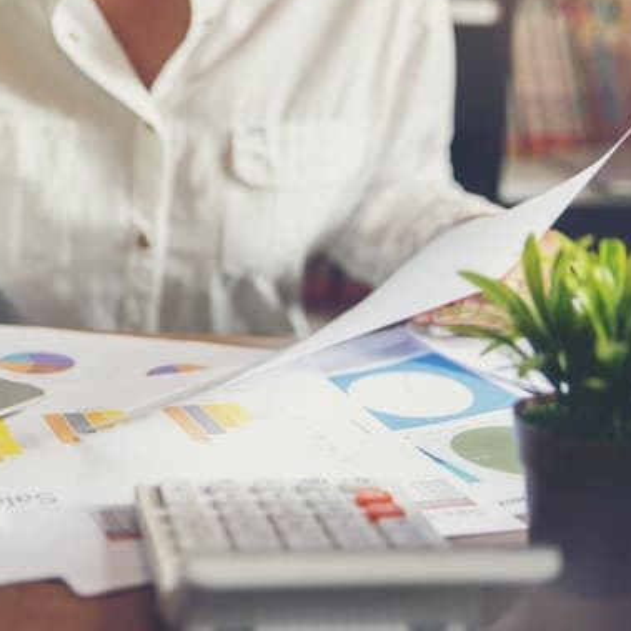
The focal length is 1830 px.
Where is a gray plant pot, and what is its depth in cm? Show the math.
Position in the image: (600, 501)
Edge pixels: (600, 442), (600, 595)
Size in the image = 595 − 442 = 153 px
Physical size ≈ 6.4 cm
Distance from the camera = focal length × physical size ÷ size in the image = 1830 × 6.4 ÷ 153 = 76.5 cm
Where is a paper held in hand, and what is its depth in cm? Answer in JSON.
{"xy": [432, 270], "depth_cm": 92.3}
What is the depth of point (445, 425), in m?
0.959
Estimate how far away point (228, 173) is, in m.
1.312
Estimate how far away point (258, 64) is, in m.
1.296
